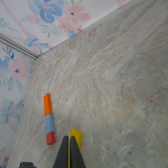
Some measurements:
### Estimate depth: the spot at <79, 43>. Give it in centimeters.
38.5

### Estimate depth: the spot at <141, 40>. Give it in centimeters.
24.0

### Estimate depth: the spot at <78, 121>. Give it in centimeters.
27.7

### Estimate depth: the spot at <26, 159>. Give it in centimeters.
38.3

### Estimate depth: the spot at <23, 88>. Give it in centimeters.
63.0

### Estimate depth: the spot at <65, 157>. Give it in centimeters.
6.6

